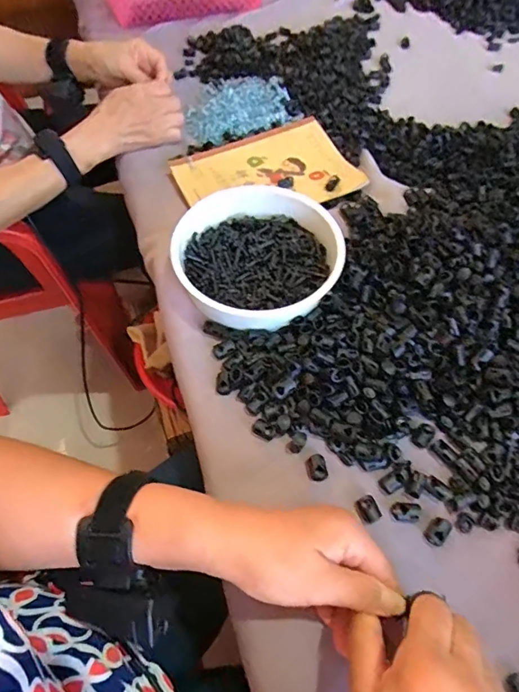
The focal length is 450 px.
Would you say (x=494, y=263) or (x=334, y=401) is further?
(x=494, y=263)

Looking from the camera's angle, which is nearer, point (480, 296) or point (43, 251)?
point (480, 296)

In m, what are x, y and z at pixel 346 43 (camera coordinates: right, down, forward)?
(0.132, -0.461, 0.679)

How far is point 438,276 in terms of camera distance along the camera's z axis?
0.41 meters

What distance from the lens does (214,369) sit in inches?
16.12

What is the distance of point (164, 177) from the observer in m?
0.56

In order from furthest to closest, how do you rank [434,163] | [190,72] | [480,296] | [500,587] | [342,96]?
[190,72] → [342,96] → [434,163] → [480,296] → [500,587]

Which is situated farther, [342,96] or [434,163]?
[342,96]

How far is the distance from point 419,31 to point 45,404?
1.03 m

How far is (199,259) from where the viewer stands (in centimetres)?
45.0

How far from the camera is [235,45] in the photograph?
2.243ft

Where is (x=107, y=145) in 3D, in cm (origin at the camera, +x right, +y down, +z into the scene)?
(-19.5, -25.6, 57.0)

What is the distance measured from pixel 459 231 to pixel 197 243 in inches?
10.19

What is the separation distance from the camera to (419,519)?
0.35 meters

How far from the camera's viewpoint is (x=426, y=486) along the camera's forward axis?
1.148ft

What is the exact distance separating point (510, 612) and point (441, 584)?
0.05 m

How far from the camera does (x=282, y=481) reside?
1.181 ft

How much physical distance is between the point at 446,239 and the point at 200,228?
245mm

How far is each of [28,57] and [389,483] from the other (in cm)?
78.3

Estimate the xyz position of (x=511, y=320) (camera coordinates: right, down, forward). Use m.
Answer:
(0.232, -0.024, 0.410)

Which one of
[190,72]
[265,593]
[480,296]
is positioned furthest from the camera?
[190,72]

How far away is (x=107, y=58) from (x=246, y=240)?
1.182ft

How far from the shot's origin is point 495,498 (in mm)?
345
